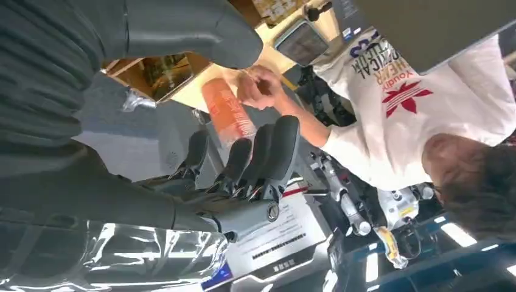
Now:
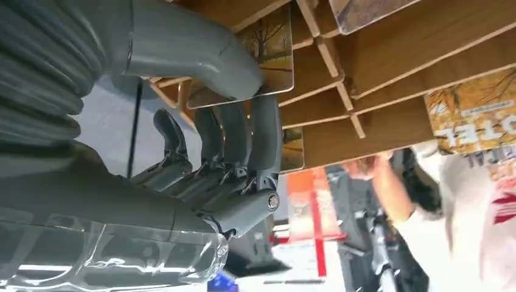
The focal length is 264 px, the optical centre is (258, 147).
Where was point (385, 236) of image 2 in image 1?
[334, 168]
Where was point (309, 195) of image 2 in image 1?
[232, 132]
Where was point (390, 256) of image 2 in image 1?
[343, 184]
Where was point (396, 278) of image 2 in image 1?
[352, 198]
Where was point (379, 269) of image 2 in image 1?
[338, 196]
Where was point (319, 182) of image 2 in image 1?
[238, 119]
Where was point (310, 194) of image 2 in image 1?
[233, 131]
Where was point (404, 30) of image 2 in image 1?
out of view
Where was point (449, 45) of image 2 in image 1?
out of view
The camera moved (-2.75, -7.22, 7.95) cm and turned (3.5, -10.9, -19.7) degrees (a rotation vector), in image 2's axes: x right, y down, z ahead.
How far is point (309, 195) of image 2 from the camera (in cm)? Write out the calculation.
In image 1: (232, 132)
Lens distortion: small
Corrected for the turn = (232, 132) rotated by (-3.5, 10.9, 19.7) degrees = (285, 149)
Parallax in y = 149 - 195 = -46 px
Pixels from centre = 149 - 147 = 2 px
Depth = (focal length * move down - pixels from centre * move ahead) / parallax = (264 * (-7.22) - 2 * 7.95) / (-46) = (-1906.08 - 15.9) / (-46) = -1921.98 / (-46) = 41.8 cm
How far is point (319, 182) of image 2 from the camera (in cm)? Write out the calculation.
In image 1: (238, 119)
Lens distortion: small
Corrected for the turn = (238, 119) rotated by (-3.5, 10.9, 19.7) degrees = (295, 138)
Parallax in y = 138 - 182 = -44 px
Pixels from centre = 138 - 147 = -9 px
Depth = (focal length * move down - pixels from centre * move ahead) / parallax = (264 * (-7.22) - (-9) * 7.95) / (-44) = (-1906.08 - (-71.55)) / (-44) = -1834.53 / (-44) = 41.7 cm
